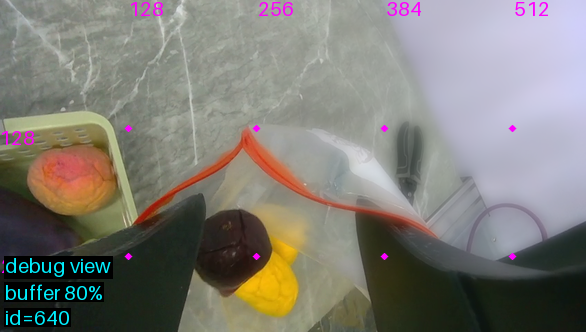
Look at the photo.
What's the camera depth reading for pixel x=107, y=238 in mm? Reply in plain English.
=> Maybe 92 millimeters.
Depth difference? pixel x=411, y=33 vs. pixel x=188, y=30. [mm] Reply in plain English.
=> Around 181 millimeters deeper.
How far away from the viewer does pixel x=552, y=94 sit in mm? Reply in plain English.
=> Depth: 428 millimeters.
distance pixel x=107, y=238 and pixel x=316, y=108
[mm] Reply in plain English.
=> roughly 377 millimeters
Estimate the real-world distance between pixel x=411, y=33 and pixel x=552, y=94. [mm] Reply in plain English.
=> Just about 243 millimeters.
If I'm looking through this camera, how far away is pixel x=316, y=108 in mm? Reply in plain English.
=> Looks like 441 millimeters.
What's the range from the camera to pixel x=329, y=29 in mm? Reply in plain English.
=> Pixel x=329, y=29 sits about 475 millimeters away.
